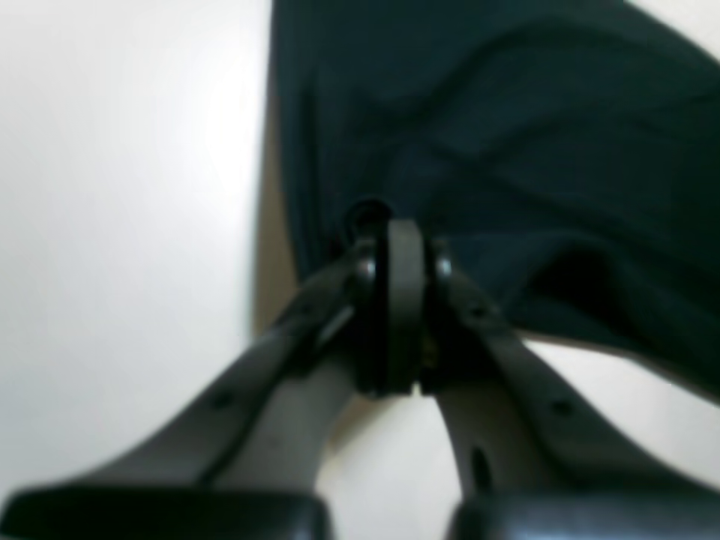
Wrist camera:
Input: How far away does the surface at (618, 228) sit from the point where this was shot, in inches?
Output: roughly 9.8 in
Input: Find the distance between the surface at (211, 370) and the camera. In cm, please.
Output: roughly 17.2 cm
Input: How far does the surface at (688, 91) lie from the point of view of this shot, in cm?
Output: roughly 31.6 cm
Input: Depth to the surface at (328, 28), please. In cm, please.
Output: roughly 21.4 cm
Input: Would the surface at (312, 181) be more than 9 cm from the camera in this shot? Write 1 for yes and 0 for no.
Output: 1
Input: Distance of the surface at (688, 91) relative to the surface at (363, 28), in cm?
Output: roughly 28.6 cm
